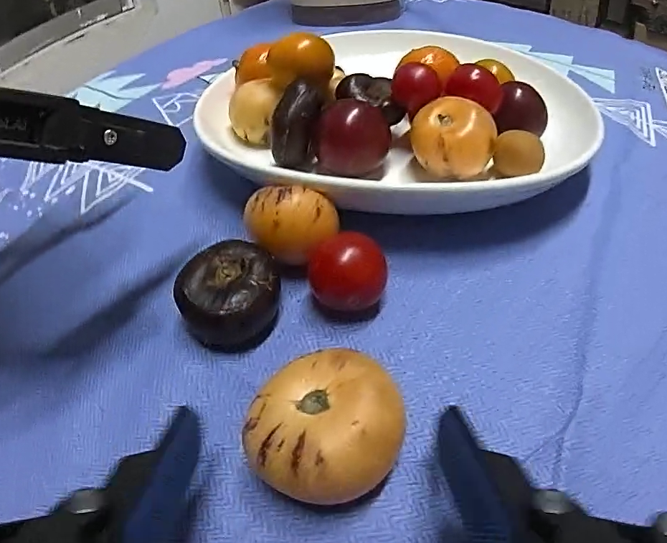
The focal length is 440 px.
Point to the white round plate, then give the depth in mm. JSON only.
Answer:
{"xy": [575, 159], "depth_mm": 197}

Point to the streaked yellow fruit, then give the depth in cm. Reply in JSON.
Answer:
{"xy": [324, 426], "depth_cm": 10.6}

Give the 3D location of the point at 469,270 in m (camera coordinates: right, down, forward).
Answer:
(0.059, -0.001, 0.186)

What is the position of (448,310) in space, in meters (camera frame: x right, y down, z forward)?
(0.046, 0.015, 0.171)

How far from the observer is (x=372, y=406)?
0.111 m

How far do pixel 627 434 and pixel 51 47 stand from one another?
153.8 cm

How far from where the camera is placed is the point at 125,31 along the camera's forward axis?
1.195 meters

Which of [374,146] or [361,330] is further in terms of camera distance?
[374,146]

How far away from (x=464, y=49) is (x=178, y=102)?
256mm

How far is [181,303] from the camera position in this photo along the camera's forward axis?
0.523ft

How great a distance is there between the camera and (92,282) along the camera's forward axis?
199 millimetres

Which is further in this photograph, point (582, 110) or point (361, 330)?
point (582, 110)

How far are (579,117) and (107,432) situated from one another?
30.3 centimetres

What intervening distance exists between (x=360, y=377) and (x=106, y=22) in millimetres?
1513

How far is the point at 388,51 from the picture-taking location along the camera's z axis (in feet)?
1.137

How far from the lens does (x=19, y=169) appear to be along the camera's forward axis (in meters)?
0.317

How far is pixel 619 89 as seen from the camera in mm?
352

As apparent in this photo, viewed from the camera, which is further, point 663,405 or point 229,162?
point 229,162

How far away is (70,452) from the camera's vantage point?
5.20 inches
